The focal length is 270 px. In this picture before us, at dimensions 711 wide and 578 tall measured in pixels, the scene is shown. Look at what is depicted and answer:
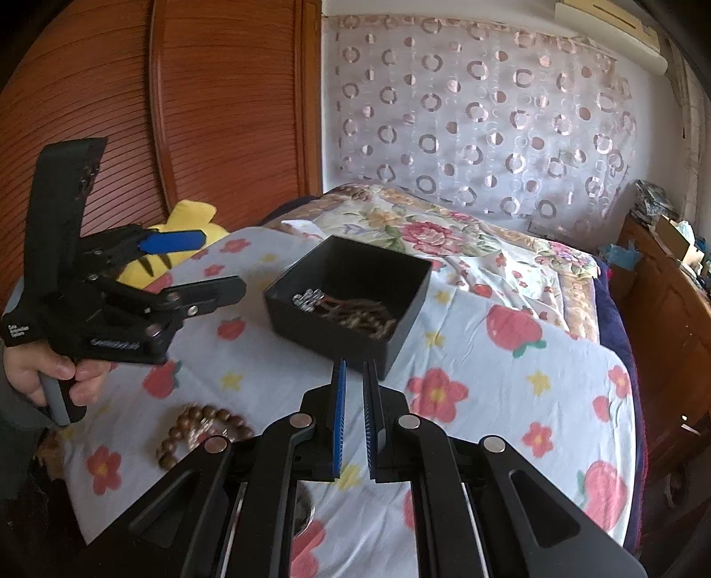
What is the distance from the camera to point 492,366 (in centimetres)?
24.7

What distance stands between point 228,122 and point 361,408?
1.043m

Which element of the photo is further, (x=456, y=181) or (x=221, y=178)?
(x=456, y=181)

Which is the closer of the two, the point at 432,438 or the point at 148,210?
the point at 432,438

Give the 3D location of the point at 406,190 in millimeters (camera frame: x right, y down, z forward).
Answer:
(409, -858, 2011)

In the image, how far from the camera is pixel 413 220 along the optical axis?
3.801ft

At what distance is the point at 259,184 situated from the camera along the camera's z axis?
105.0 cm

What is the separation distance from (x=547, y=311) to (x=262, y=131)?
1.235m

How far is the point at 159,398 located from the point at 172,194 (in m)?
0.773

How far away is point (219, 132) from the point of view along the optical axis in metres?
0.766

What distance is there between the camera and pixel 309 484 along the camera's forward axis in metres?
0.165

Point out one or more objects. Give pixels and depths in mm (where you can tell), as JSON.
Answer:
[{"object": "brown bead bracelet", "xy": [200, 429]}, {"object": "wooden wardrobe", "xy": [200, 111], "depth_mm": 655}]

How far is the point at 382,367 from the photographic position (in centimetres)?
22.2

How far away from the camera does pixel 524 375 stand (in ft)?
0.768

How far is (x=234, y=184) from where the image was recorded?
93.9 cm

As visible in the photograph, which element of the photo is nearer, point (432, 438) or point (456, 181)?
point (432, 438)

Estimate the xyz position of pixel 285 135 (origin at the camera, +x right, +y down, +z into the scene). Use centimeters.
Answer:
(-31.6, -74.7, 106.1)

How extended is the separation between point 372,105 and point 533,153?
121.8 centimetres
